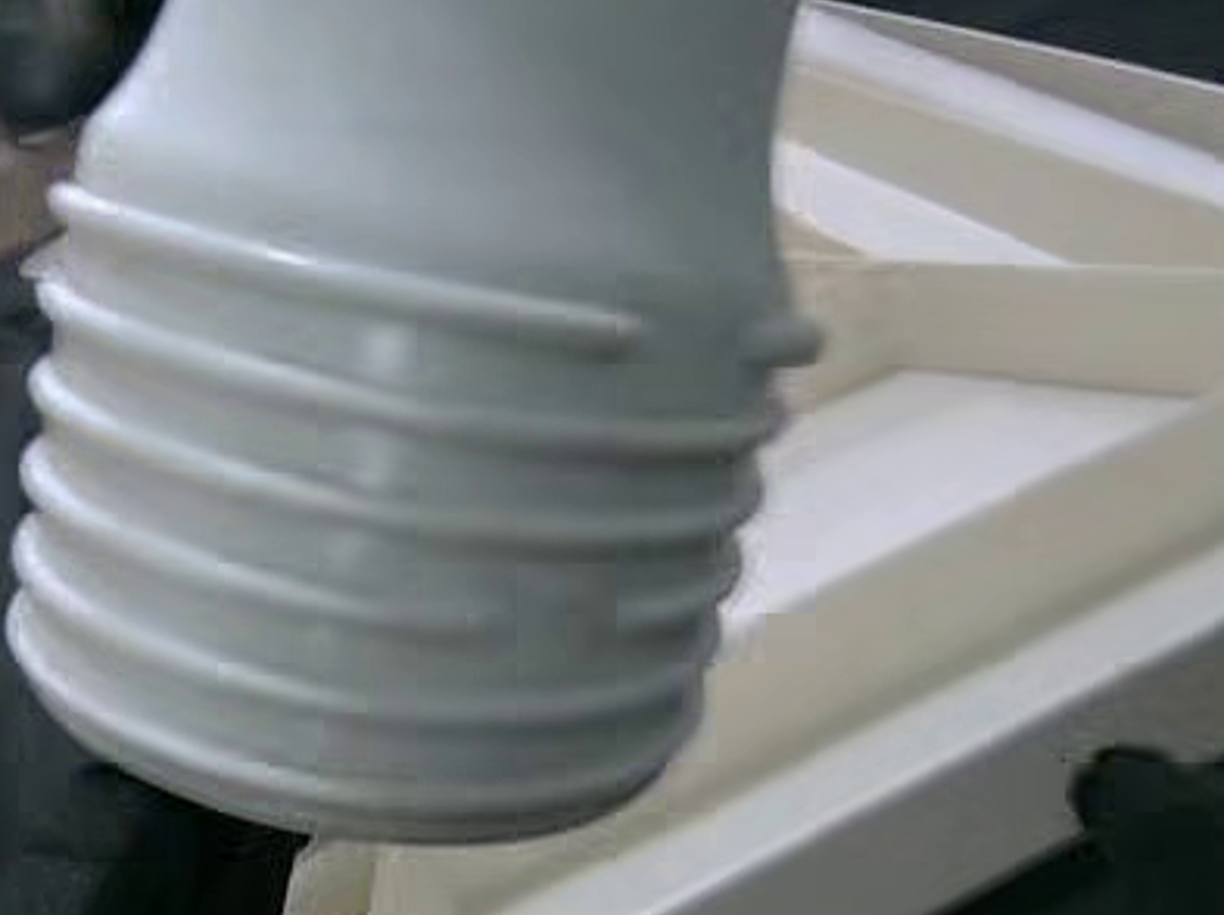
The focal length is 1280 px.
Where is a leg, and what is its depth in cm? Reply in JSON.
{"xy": [397, 396], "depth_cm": 6.2}
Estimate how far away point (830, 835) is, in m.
0.196
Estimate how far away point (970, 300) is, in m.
0.329
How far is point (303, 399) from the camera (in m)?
0.062
